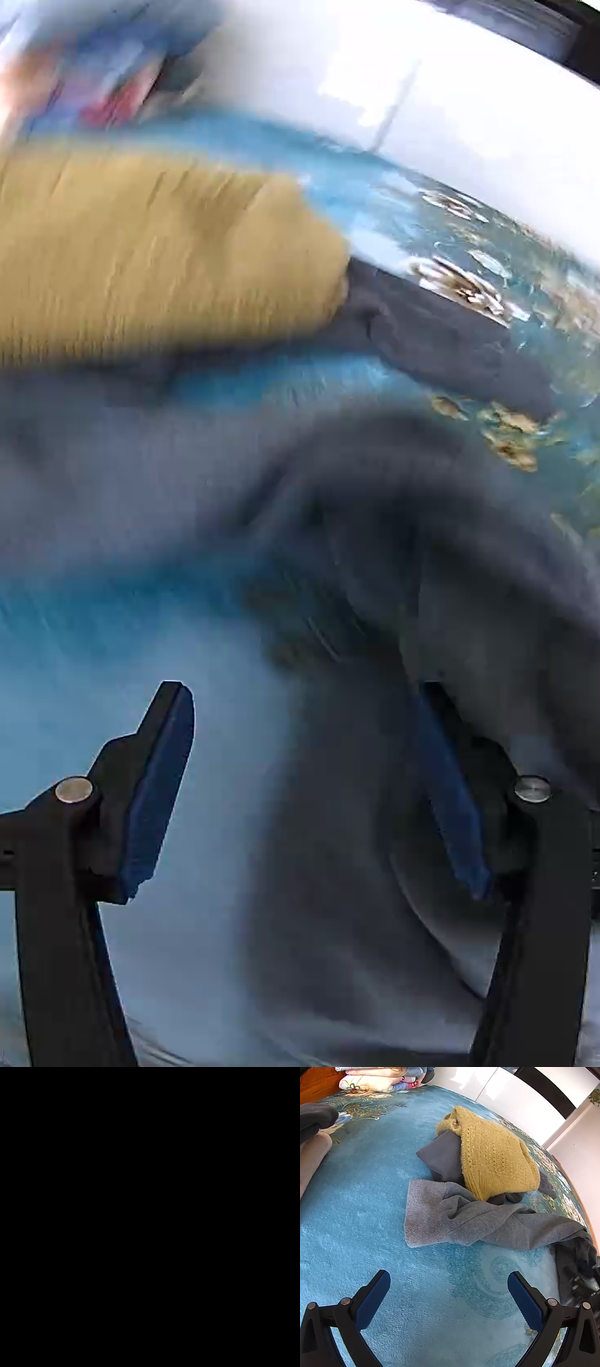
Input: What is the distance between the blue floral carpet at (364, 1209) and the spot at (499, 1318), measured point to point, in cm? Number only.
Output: 24.9
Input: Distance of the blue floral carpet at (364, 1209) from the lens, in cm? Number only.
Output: 17.2
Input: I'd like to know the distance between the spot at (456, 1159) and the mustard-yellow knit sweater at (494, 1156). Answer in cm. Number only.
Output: 8.0
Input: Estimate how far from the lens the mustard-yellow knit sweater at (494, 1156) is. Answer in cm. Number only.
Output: 24.7
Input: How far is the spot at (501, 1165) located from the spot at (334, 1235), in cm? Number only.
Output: 29.6
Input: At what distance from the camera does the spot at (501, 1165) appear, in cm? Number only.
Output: 25.0
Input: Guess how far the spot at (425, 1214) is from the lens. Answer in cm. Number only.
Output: 17.2
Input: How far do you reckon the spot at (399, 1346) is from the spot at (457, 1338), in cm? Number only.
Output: 7.2
